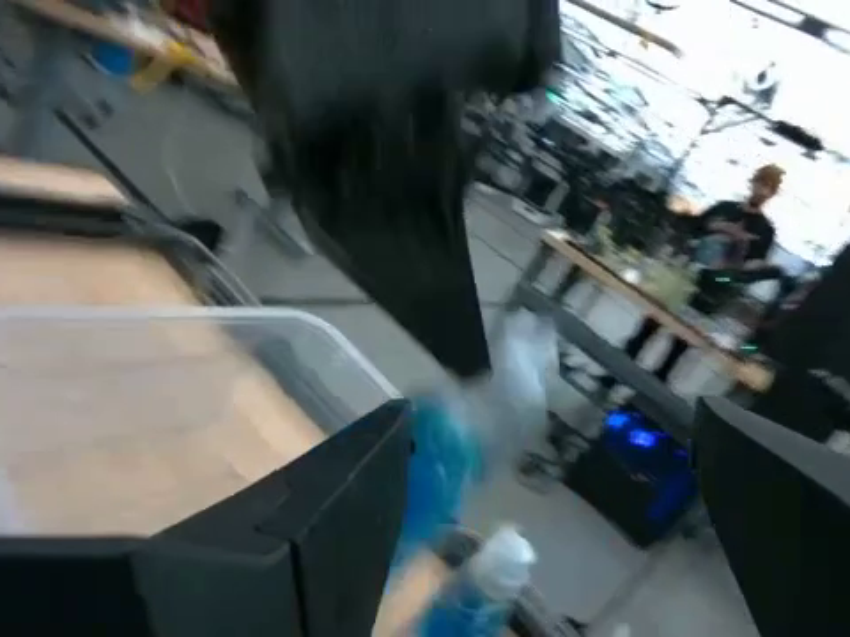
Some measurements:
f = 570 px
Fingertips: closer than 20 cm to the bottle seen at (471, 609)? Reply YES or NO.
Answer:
NO
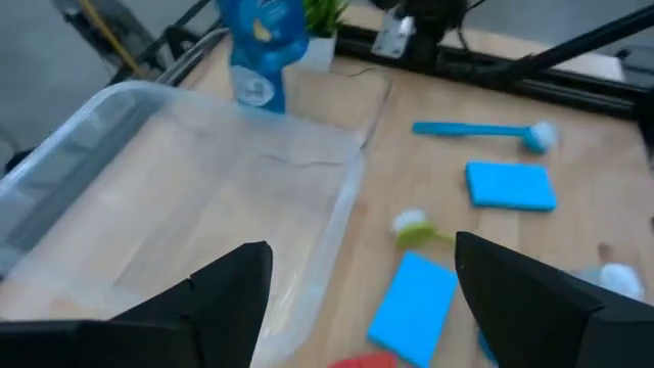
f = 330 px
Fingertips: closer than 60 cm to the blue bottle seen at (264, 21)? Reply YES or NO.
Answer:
YES
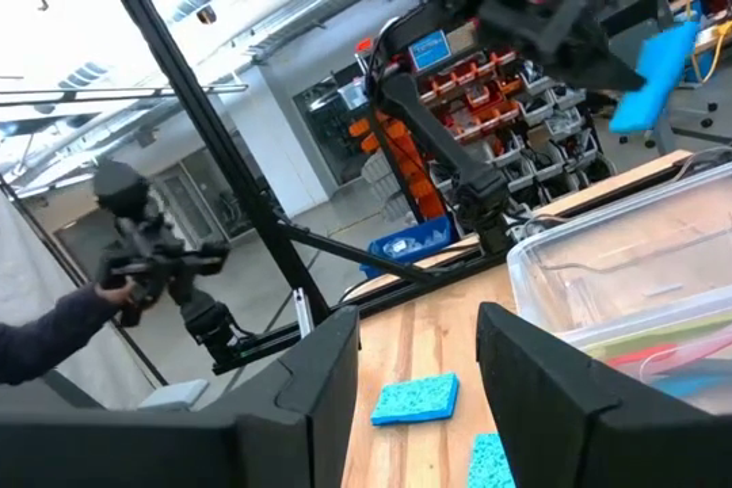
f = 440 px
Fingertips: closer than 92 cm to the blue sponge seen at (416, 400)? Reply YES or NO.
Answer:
YES
